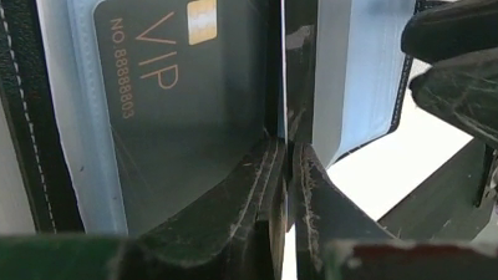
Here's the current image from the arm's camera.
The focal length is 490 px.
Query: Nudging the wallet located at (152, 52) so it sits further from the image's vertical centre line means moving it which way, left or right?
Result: left
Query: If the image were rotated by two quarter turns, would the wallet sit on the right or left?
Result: right
